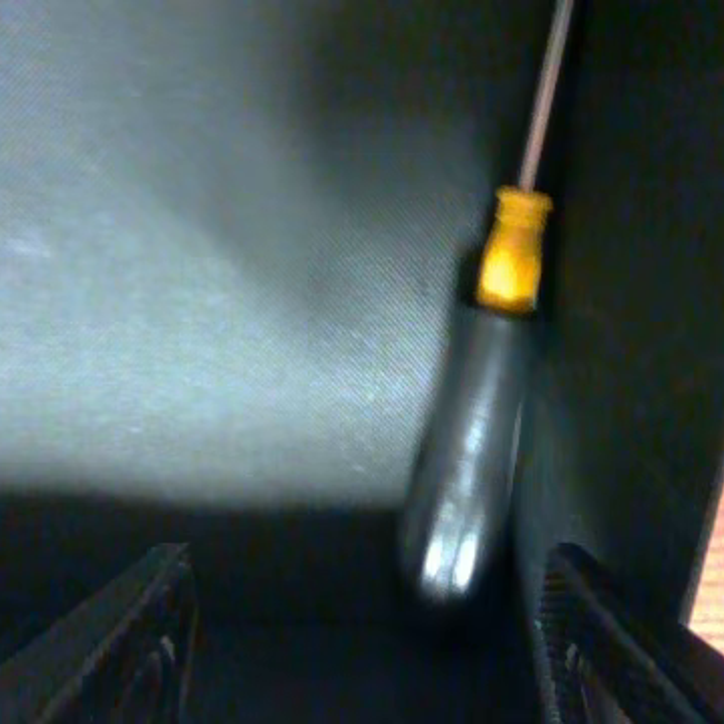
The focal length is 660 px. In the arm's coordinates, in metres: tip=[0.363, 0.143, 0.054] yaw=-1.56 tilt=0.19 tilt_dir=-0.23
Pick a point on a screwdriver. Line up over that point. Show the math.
Screwdriver: at (455, 513)
Going straight down, the gripper lands at: (354, 442)
Offset right in the image ≈ 0.023 m
Offset up in the image ≈ -0.012 m
Image right, in the arm's axes = (cos(yaw), sin(yaw)) = (cos(-1.56), sin(-1.56)) = (0.011, -1.000)
Image up, in the arm's axes = (-sin(yaw), cos(yaw)) = (1.000, 0.011)
Move = offset right × image right + offset up × image up = 0.023 × (0.011, -1.000) + (-0.012) × (1.000, 0.011) = (-0.012, -0.023) m
Target = tip + move = (0.363, 0.143) + (-0.012, -0.023) = (0.351, 0.120) m
Length of the move = √((-0.012)² + (-0.023)²) = 0.026 m
Lined up to begin with (within 0.02 m)? 0.026 ≥ 0.02, so no
